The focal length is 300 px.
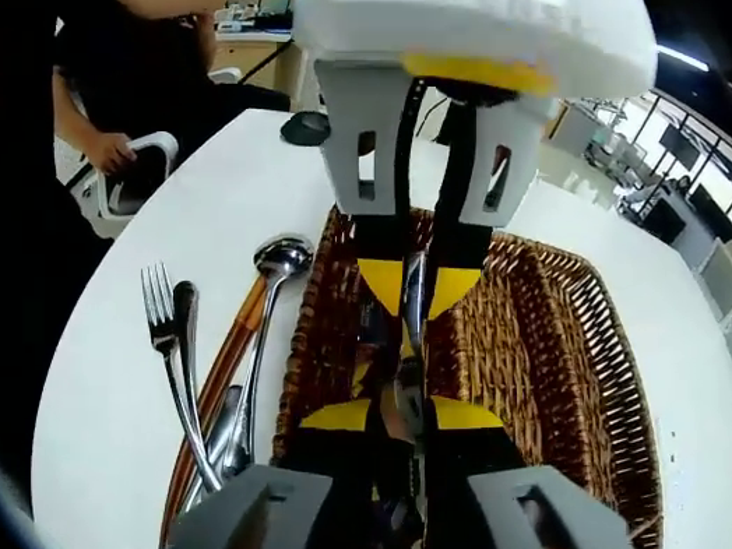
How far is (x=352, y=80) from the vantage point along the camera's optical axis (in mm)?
81

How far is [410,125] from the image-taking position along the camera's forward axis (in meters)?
0.10

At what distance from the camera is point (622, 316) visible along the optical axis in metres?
0.26

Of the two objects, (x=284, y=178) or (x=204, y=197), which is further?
(x=284, y=178)

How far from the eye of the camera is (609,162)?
10.402 ft

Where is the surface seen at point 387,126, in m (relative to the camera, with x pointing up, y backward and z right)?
(0.051, -0.093, 0.007)

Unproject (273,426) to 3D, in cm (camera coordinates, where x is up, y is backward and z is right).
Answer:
(-8.8, -15.0, -5.6)

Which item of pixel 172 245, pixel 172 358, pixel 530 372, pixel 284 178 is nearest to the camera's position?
pixel 172 358

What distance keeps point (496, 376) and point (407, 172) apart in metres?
0.16

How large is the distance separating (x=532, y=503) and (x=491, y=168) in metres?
0.11

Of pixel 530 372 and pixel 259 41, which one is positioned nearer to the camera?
pixel 530 372

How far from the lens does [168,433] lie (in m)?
0.13

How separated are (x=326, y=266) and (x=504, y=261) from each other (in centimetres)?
16.1

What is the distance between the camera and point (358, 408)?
10.0 centimetres

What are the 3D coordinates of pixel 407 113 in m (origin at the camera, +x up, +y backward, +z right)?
(0.056, -0.091, 0.013)

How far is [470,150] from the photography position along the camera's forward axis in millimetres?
96

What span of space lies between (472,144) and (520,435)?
18.2 cm

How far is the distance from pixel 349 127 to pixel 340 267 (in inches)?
5.24

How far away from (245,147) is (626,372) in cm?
47.2

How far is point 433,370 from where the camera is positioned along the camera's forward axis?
0.582ft

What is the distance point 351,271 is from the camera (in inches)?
8.89

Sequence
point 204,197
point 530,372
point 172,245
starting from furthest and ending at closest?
point 204,197
point 172,245
point 530,372

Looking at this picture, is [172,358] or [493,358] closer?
[172,358]
